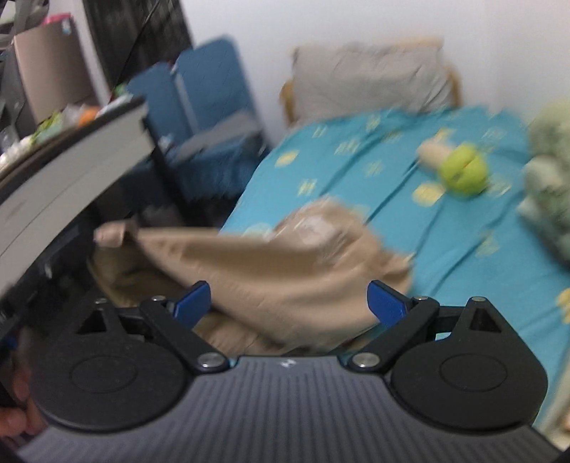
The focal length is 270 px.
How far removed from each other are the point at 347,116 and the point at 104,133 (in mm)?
868

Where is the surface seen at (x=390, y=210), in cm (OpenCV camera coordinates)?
(19.8, -2.3, 49.9)

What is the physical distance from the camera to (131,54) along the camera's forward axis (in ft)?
4.29

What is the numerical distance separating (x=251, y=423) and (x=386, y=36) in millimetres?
1336

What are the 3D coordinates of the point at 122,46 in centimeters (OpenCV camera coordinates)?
(-118.7, -124.2, 127.5)

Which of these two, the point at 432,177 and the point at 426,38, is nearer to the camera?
the point at 432,177

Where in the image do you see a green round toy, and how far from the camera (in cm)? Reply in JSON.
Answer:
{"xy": [463, 175], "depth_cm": 46.7}

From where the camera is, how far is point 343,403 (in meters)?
0.04

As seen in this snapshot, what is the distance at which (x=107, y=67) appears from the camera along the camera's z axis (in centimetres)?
140.0

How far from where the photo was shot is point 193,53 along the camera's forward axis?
3.764 ft

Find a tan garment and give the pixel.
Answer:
[285,264]

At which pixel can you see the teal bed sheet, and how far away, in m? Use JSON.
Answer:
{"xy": [392, 171], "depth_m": 0.609}

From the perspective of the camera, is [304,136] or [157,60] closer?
[304,136]

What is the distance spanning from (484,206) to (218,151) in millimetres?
970

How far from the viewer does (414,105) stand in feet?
2.94

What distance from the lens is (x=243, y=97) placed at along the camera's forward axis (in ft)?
4.19

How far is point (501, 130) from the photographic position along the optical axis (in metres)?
0.68

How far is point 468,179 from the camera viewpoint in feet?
1.52

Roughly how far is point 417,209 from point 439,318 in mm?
453

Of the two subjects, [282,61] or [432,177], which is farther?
[282,61]
